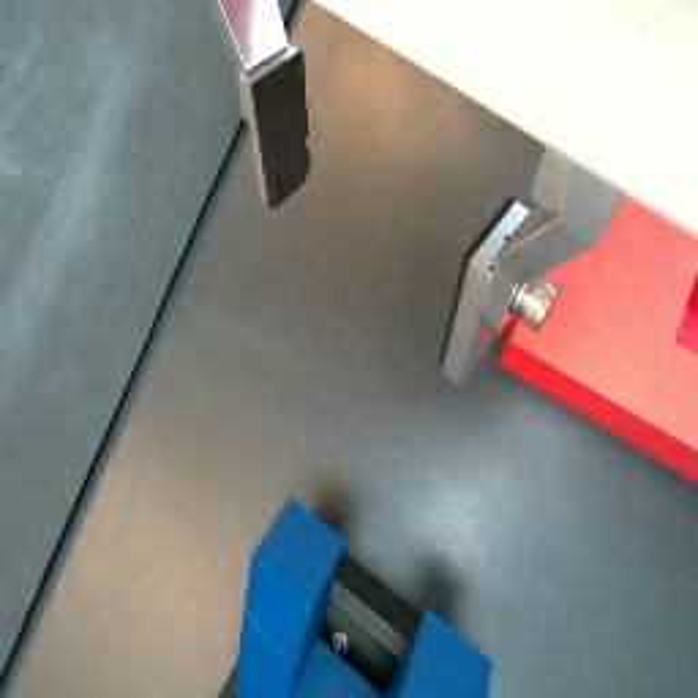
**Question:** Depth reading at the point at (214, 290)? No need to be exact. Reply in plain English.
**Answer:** Looking through the camera, the point at (214, 290) is about 303 millimetres away.

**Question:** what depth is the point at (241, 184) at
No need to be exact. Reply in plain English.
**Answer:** Measured from the camera, the point at (241, 184) is 310 millimetres away.

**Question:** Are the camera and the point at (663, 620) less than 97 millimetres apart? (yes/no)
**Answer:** no

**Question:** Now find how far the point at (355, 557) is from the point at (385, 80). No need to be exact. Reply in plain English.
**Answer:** A string stretched from the point at (385, 80) to the point at (355, 557) would measure 240 millimetres.

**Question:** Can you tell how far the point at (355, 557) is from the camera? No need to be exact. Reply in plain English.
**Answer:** From the viewpoint of this photo, the point at (355, 557) is 257 millimetres away.

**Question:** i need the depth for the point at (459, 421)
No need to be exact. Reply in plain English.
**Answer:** The point at (459, 421) sits 255 millimetres from the camera.

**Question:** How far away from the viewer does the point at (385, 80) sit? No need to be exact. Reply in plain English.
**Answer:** The distance from the camera to the point at (385, 80) comes out to 297 millimetres.

